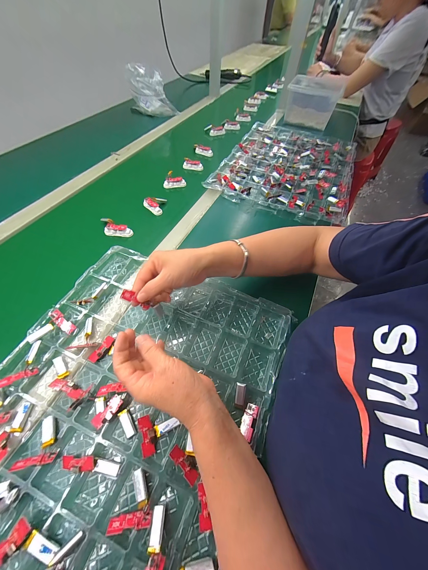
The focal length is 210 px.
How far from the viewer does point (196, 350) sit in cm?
34.2

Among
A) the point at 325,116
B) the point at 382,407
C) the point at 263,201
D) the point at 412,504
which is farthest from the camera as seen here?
the point at 325,116

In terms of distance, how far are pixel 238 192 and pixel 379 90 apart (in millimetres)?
1163

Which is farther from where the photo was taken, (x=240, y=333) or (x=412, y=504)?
(x=240, y=333)

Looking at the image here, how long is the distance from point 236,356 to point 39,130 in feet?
4.22

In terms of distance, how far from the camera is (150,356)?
234 millimetres

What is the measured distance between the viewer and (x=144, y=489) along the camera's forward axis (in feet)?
0.79

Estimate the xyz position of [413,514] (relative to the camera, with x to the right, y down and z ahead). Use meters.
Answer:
(0.128, 0.147, 0.134)

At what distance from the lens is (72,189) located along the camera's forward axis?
0.54m

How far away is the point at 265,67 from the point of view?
56.38 inches

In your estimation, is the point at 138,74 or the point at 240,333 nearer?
the point at 240,333

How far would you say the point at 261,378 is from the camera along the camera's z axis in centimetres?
32.0

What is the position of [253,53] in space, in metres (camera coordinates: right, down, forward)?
(0.280, -1.622, 1.470)

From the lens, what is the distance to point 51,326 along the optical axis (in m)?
0.33

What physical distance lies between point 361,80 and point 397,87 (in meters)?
0.25

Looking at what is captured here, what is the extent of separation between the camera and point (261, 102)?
1.00 metres

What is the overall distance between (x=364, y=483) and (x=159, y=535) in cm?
21.2

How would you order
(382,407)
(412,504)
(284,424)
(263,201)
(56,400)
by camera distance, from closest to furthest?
(412,504) < (382,407) < (284,424) < (56,400) < (263,201)

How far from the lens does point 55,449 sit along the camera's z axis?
262mm

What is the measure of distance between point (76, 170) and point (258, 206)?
2.002ft

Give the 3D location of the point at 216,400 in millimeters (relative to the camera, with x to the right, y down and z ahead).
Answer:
(3, 130, 236)

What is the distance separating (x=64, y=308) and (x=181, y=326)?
19.8 centimetres

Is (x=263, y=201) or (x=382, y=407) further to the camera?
(x=263, y=201)
